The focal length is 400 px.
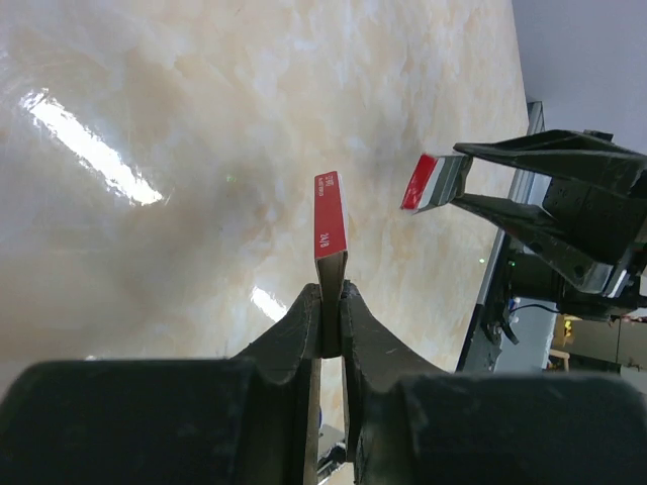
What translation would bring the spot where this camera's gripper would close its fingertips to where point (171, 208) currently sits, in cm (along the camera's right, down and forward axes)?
(-6.2, -3.2, 0.3)

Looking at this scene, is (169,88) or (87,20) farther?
(169,88)

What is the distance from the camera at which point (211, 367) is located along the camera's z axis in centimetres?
3.4

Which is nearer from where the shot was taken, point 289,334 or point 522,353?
point 289,334

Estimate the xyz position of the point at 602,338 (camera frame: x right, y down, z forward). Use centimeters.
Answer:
(245.9, 86.3, 351.4)

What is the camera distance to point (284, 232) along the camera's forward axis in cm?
20.4

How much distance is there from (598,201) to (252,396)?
0.887 ft

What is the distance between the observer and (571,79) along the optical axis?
1.992 ft

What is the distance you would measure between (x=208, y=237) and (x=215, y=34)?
0.275 ft

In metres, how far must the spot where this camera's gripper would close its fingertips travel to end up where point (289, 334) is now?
0.056

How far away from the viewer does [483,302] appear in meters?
0.492

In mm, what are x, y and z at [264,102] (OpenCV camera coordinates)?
(-30, -66, 185)

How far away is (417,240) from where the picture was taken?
0.331 m

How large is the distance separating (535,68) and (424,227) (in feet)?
1.480

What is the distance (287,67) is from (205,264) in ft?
0.344

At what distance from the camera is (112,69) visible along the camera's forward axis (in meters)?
0.131

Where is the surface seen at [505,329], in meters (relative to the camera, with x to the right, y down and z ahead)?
(0.254, 0.124, 0.563)

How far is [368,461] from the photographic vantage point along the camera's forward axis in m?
0.056

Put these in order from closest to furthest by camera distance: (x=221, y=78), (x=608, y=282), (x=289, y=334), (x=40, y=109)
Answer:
1. (x=289, y=334)
2. (x=40, y=109)
3. (x=221, y=78)
4. (x=608, y=282)

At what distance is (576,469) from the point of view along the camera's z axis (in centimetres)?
2.8

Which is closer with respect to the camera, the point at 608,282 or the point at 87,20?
the point at 87,20

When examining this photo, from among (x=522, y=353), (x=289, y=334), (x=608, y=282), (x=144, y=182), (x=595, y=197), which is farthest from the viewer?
(x=522, y=353)

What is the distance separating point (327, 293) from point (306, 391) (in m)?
0.047

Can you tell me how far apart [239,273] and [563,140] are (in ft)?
0.768

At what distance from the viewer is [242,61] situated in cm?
17.3

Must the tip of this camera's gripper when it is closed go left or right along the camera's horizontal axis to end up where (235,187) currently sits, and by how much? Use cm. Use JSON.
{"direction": "left", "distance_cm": 4.3}

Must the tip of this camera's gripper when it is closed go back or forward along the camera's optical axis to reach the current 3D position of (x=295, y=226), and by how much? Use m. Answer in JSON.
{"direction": "forward", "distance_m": 0.061}
